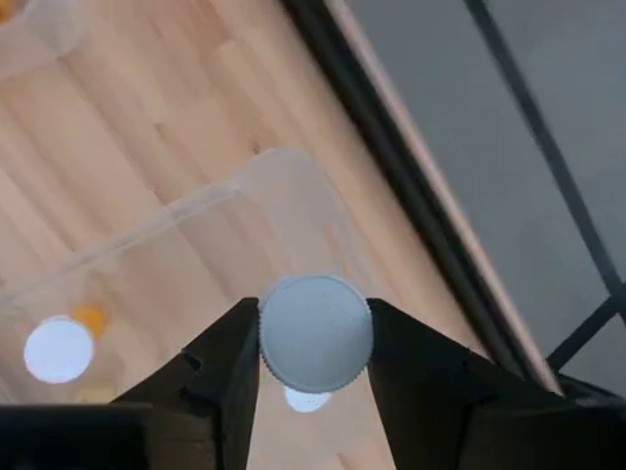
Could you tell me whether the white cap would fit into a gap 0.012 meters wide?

No.

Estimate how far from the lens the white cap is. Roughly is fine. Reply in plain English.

Maybe 0.10 meters.

